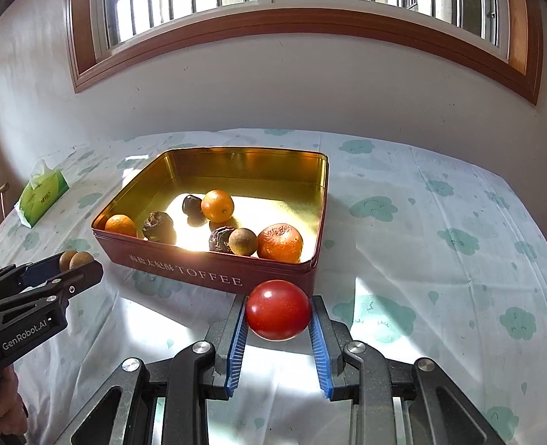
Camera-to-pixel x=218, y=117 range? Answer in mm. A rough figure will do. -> 607
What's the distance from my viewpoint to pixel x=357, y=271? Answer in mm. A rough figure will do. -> 207
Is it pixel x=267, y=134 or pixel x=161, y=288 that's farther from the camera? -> pixel x=267, y=134
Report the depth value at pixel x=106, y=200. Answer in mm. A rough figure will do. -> 331
